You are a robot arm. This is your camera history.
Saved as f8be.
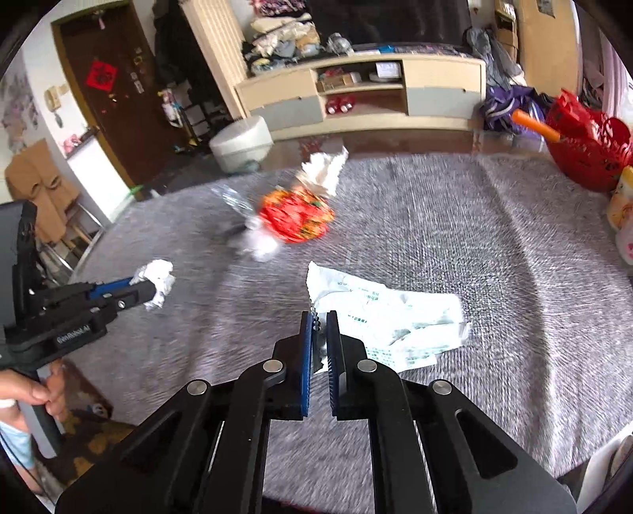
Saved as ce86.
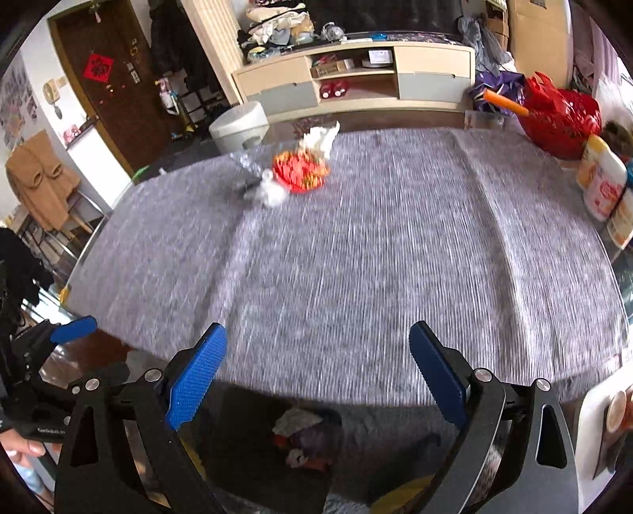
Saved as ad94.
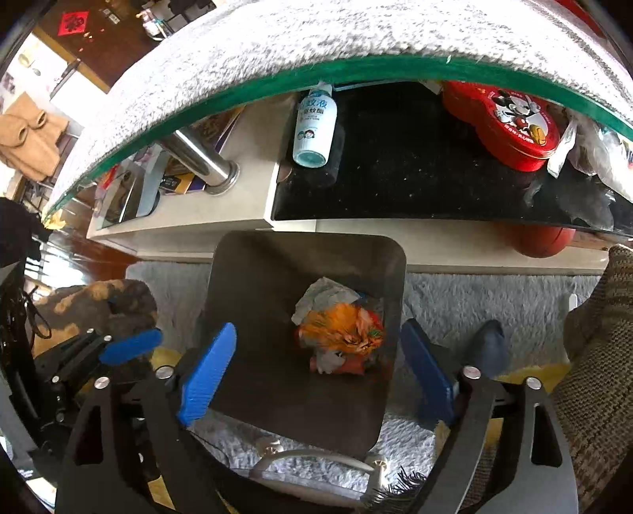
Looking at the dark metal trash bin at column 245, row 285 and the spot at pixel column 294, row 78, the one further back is the dark metal trash bin at column 245, row 285.
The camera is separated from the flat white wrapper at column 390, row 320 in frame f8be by 13.9 centimetres.
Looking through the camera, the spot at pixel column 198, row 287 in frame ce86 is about 25.8 centimetres away.
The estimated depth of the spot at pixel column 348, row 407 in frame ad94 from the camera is 17.0 centimetres.
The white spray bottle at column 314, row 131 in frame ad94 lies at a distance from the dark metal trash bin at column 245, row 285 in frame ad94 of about 16.8 centimetres.
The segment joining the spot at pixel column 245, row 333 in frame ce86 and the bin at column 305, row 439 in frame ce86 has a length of 37.1 centimetres.
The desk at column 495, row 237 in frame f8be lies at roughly 19.6 centimetres from the camera.
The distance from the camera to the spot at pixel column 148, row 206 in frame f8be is 44.5 centimetres.
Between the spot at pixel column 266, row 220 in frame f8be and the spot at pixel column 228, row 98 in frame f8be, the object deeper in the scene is the spot at pixel column 228, row 98 in frame f8be.
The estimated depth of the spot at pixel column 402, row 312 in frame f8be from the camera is 14.1 centimetres.
